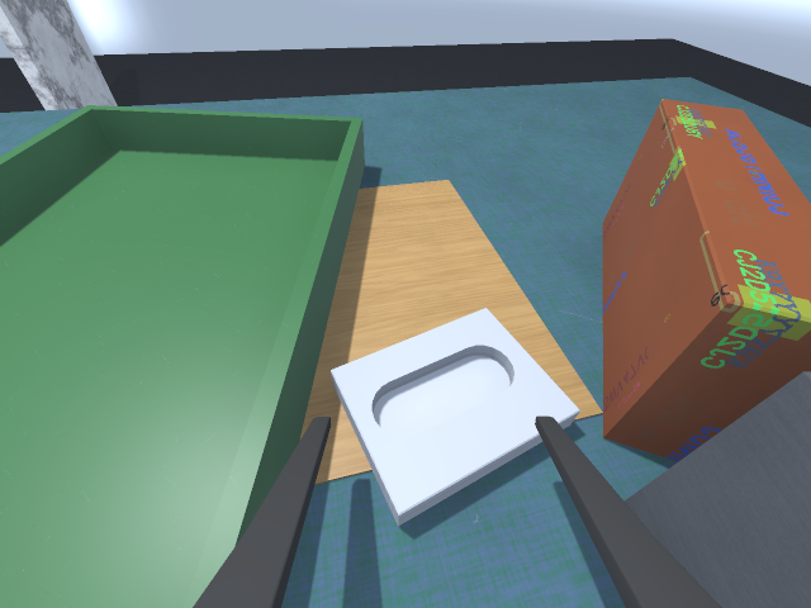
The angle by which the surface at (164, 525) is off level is 0 degrees.
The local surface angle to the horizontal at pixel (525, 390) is 0 degrees.
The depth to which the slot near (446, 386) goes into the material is 8 mm.
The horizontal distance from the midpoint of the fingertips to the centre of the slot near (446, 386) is 26 mm.
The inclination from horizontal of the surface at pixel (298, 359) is 89 degrees.
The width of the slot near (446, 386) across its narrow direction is 26 mm.
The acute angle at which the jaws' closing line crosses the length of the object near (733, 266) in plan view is 70 degrees.
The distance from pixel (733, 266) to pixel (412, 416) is 119 mm.
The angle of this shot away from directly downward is 44 degrees.
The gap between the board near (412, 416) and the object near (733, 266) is 14 mm.
